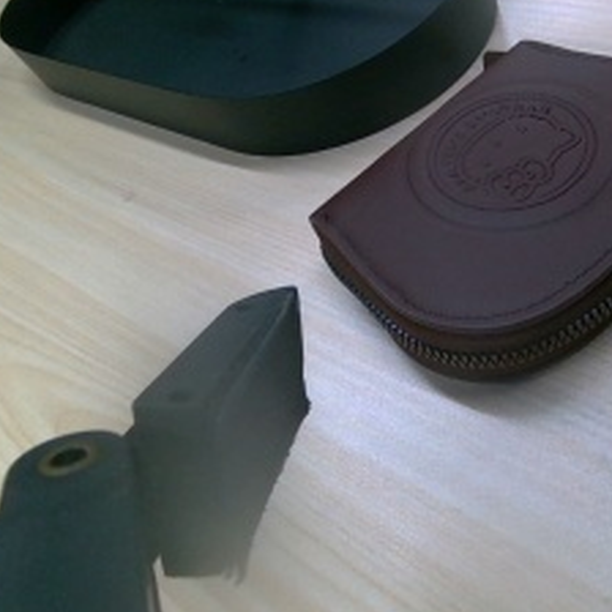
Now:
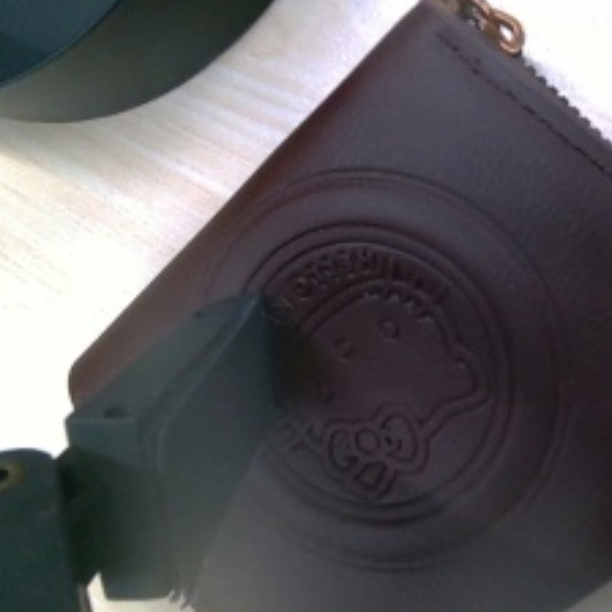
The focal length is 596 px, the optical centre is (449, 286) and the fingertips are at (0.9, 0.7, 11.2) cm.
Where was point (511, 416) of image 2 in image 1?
[597, 145]
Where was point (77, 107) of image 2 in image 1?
[325, 134]
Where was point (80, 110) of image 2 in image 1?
[325, 138]
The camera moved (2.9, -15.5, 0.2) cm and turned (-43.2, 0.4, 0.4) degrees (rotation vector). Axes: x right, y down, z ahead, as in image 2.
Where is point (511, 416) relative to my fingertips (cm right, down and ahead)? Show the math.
Same point in image 1: (597, 145)
Lens distortion: small
Without the rotation = (597, 145) rotated by (43.2, -0.4, -0.4) degrees = (699, -616)
Shift in y = -616 − 416 = -1032 px
Pixels from centre = -616 − 286 = -902 px
Depth = (focal length × move down − pixels from centre × move ahead) ÷ shift = (596 × (-15.5) − (-902) × 0.2) ÷ (-1032) = (-9238 − (-180.4)) ÷ (-1032) = -9057.6 ÷ (-1032) = 8.8 cm
Right of the camera = (x − centre x) × depth ÷ focal length = (511 − 449) × 8.8 ÷ 596 = 0.9 cm
Down from the camera = (y − centre y) × depth ÷ focal length = (416 − 286) × 8.8 ÷ 596 = 1.9 cm
Offset = (right, down, depth) − fingertips = (0.9, 1.9, 8.8) − (0.9, 0.7, 11.2) = (0.0, 1.2, -2.4) cm
Between the fingers? maybe
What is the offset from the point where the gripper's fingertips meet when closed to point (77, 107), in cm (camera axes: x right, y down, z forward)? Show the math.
Same point in image 1: (325, 134)
Lens distortion: small
Without the rotation = (325, 134) rotated by (43.2, -0.4, -0.4) degrees = (214, -649)
Shift in y = -649 − 107 = -756 px
Pixels from centre = -649 − 286 = -935 px
Depth = (focal length × move down − pixels from centre × move ahead) ÷ shift = (596 × (-15.5) − (-935) × 0.2) ÷ (-756) = (-9238 − (-187)) ÷ (-756) = -9051 ÷ (-756) = 12.0 cm
Right of the camera = (x − centre x) × depth ÷ focal length = (77 − 449) × 12.0 ÷ 596 = -7.5 cm
Down from the camera = (y − centre y) × depth ÷ focal length = (107 − 286) × 12.0 ÷ 596 = -3.6 cm
Offset = (right, down, depth) − fingertips = (-7.5, -3.6, 12.0) − (0.9, 0.7, 11.2) = (-8.4, -4.3, 0.8) cm
Between the fingers? no
